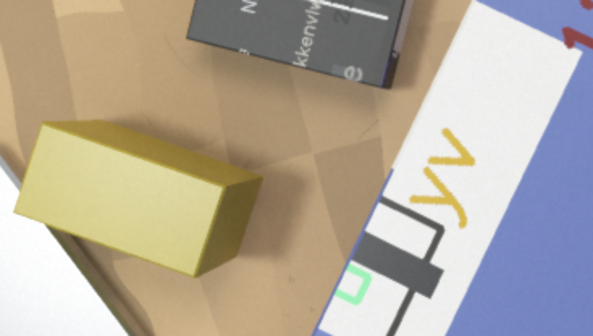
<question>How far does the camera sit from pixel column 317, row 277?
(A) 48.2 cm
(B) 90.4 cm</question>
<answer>A</answer>
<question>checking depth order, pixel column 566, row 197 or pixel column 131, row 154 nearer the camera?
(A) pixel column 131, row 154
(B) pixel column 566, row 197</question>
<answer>B</answer>
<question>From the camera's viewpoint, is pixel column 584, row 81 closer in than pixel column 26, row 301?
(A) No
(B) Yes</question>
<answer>B</answer>
